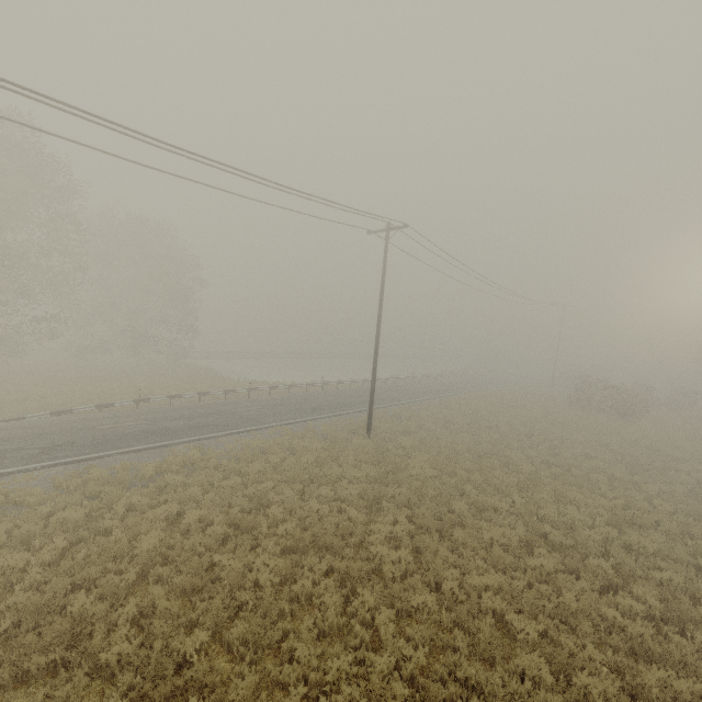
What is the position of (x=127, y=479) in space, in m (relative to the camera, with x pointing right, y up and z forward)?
(-7.87, -4.55, 12.38)

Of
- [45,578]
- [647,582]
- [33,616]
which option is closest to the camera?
[33,616]

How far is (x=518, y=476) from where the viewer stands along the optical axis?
15773mm

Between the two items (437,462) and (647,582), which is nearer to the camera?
(647,582)

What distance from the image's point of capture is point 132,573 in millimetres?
7984

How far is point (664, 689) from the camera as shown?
618 centimetres

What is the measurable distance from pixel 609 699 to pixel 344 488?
8704 mm

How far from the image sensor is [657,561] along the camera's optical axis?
10.2 meters

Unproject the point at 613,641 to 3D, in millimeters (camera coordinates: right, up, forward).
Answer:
(5596, -6180, 7477)

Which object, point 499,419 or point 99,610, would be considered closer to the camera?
point 99,610

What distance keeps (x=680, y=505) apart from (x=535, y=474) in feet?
17.1

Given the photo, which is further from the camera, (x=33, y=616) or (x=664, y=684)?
(x=33, y=616)

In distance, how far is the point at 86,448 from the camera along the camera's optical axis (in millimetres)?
15188

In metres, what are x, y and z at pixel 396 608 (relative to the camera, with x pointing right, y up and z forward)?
(1.00, -5.66, 7.72)

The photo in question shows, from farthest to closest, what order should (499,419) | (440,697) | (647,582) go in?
1. (499,419)
2. (647,582)
3. (440,697)

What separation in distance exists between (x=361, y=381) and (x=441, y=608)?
29969mm

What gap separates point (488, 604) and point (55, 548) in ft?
35.1

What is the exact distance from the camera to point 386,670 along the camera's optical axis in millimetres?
6160

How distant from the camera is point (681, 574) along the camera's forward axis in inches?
374

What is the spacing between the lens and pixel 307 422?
22.5 metres
